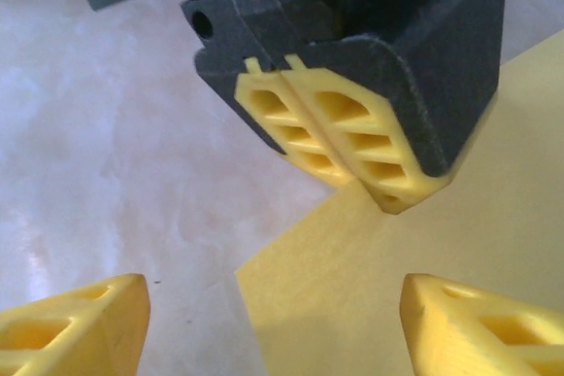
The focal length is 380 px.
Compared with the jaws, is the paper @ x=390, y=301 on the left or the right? Right.
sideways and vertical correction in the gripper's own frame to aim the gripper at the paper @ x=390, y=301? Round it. Right by 4 cm, then down by 3 cm.
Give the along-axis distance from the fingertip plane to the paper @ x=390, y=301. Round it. 2 cm.
